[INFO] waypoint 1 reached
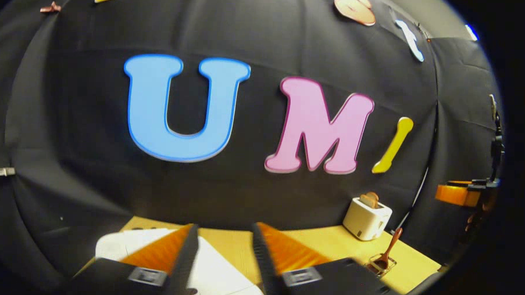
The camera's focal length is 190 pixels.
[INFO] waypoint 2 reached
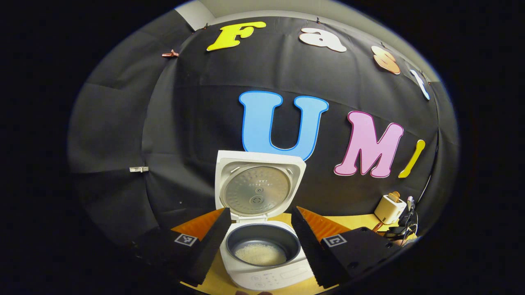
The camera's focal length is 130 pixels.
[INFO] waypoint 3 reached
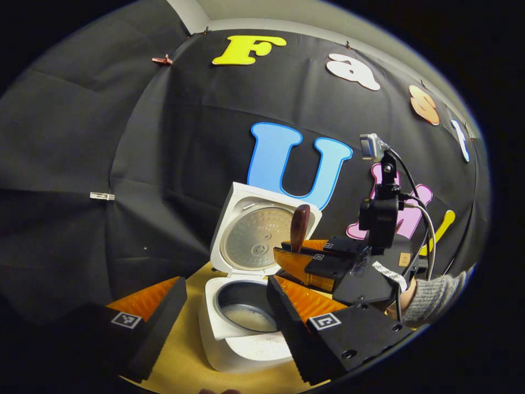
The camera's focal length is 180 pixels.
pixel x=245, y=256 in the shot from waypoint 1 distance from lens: 52.8 cm.
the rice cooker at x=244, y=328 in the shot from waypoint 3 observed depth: 23.5 cm.
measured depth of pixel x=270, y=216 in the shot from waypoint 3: 37.2 cm.
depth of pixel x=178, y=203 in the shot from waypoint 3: 61.6 cm.
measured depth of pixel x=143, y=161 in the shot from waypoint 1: 43.8 cm.
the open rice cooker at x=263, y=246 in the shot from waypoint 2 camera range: 34.4 cm.
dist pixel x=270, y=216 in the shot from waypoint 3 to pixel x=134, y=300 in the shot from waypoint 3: 31.6 cm.
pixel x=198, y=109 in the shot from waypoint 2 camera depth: 50.5 cm.
